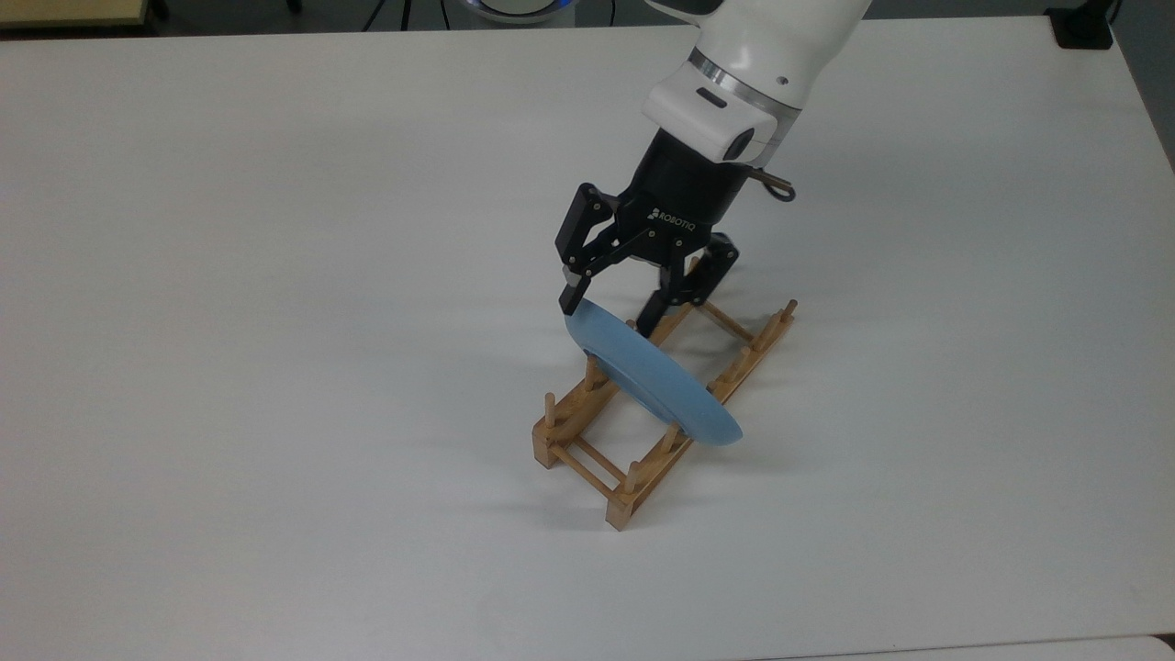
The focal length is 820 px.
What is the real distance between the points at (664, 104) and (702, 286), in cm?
18.6
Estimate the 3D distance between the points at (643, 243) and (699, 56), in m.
0.14
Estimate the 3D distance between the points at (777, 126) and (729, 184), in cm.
5.3
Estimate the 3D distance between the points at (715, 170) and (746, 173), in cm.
3.0
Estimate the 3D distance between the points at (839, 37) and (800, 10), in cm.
3.7
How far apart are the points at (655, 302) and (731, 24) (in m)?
0.23
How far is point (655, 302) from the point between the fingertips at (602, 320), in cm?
4.6
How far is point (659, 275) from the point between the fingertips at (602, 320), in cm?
5.9
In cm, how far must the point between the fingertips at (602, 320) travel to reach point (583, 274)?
6.1
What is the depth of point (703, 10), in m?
0.55
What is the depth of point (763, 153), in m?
0.57
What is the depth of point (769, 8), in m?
0.52
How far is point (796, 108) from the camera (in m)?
0.56
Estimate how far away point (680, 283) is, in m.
0.65
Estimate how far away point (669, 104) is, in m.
0.52
